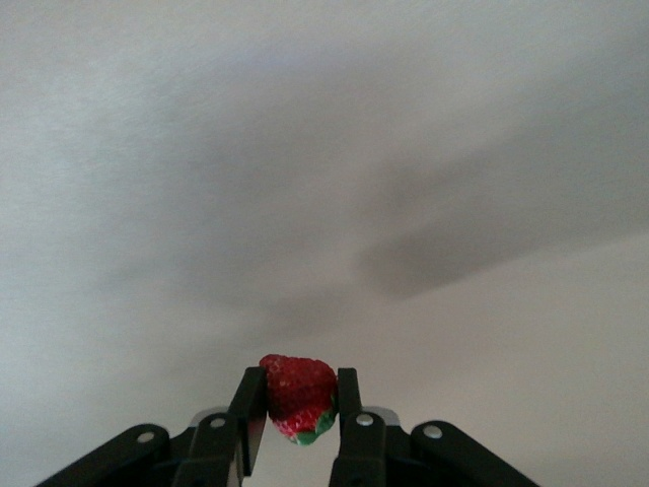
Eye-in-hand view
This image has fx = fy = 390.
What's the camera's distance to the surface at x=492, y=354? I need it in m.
That's 0.242 meters.
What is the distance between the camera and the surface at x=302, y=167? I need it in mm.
Around 192 millimeters.
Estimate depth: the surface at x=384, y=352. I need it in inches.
Estimated at 9.9 inches.
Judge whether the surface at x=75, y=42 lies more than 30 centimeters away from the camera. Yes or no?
no
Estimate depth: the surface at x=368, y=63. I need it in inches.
6.5 inches.
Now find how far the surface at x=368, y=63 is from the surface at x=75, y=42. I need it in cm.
My estimate is 13.0 centimeters.
